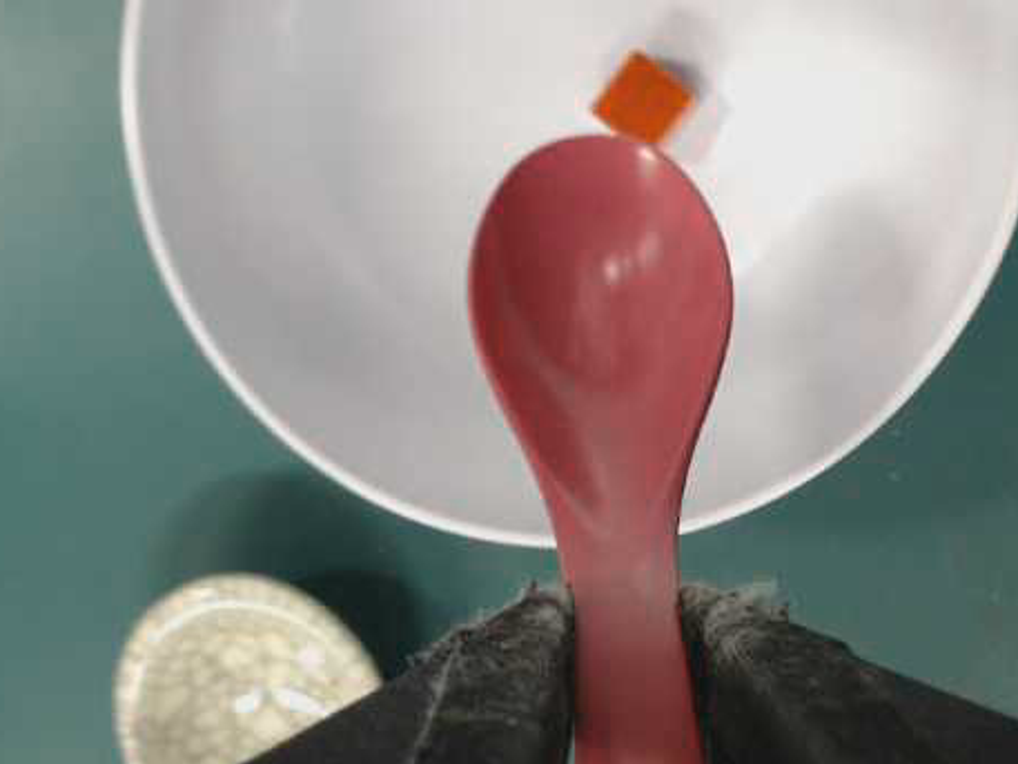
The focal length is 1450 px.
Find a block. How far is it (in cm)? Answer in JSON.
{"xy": [644, 94], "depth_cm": 28.2}
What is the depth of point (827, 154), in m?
0.28
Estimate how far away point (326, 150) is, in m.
0.29
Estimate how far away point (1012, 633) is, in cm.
31.6
